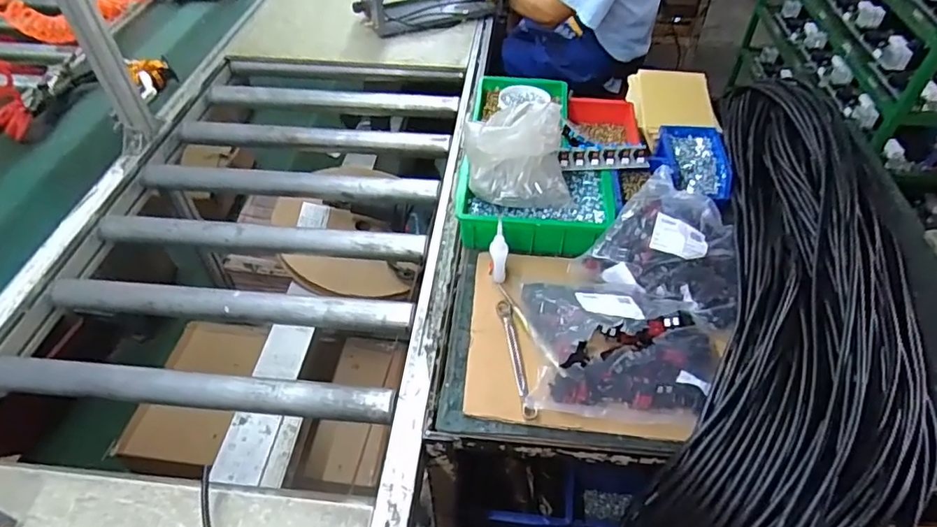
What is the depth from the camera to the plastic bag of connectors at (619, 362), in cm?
72.8
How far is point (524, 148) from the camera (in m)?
0.827
